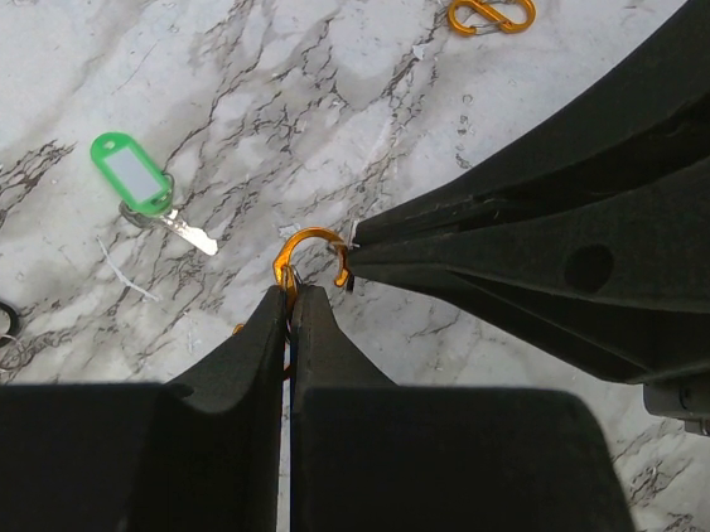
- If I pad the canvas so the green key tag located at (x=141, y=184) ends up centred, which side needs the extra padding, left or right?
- Left.
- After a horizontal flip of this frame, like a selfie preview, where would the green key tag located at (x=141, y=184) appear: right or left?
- Right.
